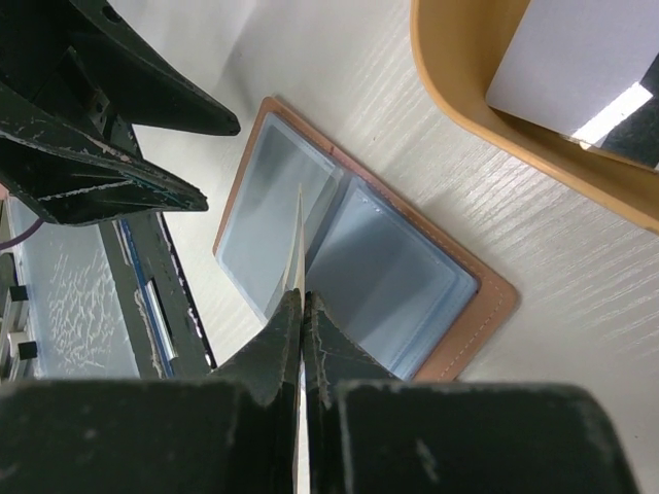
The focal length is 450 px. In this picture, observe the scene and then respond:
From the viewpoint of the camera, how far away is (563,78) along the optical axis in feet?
0.390

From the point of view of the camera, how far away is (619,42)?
110mm

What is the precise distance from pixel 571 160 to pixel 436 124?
54mm

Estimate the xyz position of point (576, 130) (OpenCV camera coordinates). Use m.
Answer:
(0.063, -0.030, 0.117)

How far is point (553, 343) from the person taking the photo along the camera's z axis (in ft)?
0.457

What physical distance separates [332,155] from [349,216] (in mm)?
32

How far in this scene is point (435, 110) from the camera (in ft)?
0.544

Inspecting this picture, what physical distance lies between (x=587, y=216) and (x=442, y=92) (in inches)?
2.25

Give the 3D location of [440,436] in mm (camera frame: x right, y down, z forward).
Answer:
(8, 13, 32)

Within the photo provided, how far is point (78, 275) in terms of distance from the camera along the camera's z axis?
1.630 feet

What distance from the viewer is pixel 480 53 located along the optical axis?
135mm

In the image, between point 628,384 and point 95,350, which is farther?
point 95,350

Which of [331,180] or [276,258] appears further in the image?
[276,258]

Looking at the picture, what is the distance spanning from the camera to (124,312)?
1.288 feet

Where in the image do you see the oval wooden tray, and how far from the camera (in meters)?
[450, 103], 0.114 meters

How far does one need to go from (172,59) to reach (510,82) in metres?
0.269

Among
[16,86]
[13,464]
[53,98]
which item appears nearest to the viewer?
[13,464]

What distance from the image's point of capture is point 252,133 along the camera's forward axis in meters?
0.239
